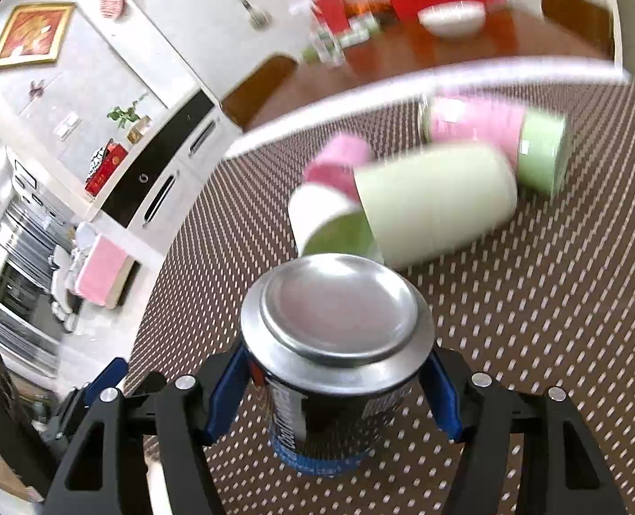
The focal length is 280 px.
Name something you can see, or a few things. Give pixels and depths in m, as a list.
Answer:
- dotted tablecloth (558,338): 0.129 m

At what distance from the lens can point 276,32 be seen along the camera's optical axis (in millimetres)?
980

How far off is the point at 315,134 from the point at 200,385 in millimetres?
429

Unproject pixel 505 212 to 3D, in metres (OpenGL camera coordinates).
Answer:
(0.141, 0.034, -0.174)

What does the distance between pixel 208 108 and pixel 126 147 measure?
0.521 metres

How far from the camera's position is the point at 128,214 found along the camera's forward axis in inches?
39.22

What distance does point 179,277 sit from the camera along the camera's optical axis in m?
0.411

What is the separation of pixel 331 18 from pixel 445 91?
2.647ft

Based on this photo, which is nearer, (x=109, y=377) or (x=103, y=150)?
(x=109, y=377)

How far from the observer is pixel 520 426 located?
5.7 cm

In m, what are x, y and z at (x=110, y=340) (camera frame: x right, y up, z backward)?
(-2.146, -0.851, -2.206)

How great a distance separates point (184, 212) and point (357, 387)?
138.6cm

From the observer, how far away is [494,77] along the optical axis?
0.956 feet

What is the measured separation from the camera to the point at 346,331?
79 mm

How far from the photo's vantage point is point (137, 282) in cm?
245.6

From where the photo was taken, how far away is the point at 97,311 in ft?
8.300

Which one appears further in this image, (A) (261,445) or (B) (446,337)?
(A) (261,445)

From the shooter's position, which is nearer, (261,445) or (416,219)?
(416,219)
